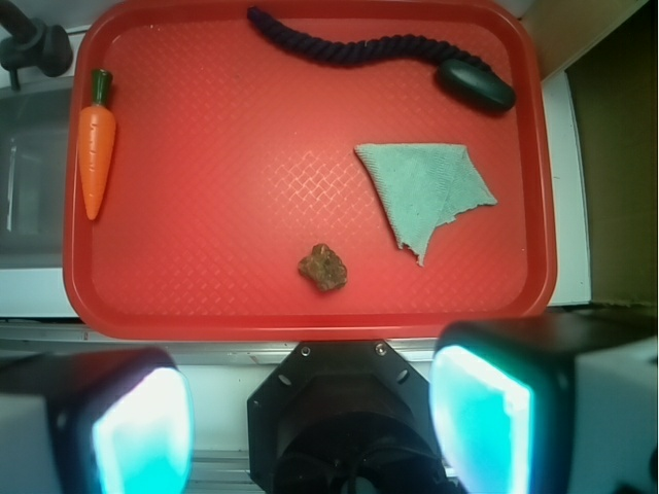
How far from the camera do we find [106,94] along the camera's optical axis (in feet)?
0.912

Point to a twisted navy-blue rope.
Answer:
(344, 46)

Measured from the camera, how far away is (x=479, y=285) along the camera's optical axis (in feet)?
0.933

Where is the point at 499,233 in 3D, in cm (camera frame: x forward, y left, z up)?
(28.7, -16.1, 1.6)

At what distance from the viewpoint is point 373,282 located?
0.283 m

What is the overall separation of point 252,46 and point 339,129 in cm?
10.7

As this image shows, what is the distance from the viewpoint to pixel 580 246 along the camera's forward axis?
0.950ft

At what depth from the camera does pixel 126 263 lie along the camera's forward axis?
0.280 meters

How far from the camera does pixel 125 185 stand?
0.283m

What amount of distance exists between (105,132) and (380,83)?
0.775 ft

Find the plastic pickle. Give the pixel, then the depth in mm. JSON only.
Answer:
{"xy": [474, 82], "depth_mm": 275}

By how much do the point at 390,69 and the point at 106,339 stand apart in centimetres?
33.7

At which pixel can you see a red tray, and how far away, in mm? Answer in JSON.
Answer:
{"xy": [206, 309], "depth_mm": 280}

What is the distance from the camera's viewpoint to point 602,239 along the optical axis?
0.907 feet

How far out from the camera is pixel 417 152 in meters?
0.282

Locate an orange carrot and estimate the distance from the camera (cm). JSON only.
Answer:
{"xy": [94, 145], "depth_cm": 26.9}

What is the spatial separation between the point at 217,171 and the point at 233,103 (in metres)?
0.061

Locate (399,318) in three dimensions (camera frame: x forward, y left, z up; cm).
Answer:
(27.9, -7.1, -5.5)

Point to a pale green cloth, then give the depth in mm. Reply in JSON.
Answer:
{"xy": [428, 190], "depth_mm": 282}
